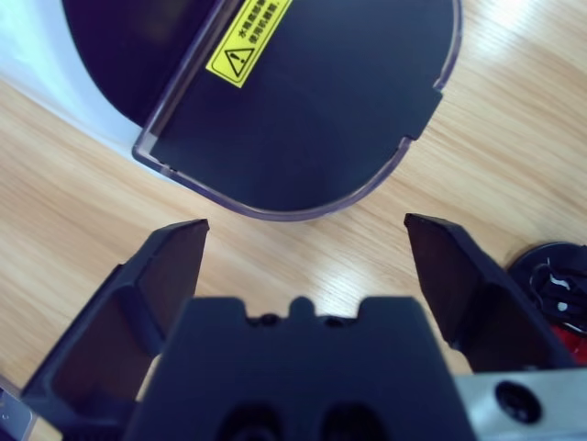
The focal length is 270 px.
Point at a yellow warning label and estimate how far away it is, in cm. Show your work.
Location: (233, 60)
Opposite edges: (231, 24), (266, 44)
Apparent size = √((266 - 231)² + (44 - 24)²) = 40 px
True size ≈ 1.2 cm
Distance = focal length · true size / apparent size = 270 · 1.2 / 40 = 8.1 cm
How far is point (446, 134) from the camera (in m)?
0.243
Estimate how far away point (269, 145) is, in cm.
8.0
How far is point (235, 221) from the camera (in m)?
0.250
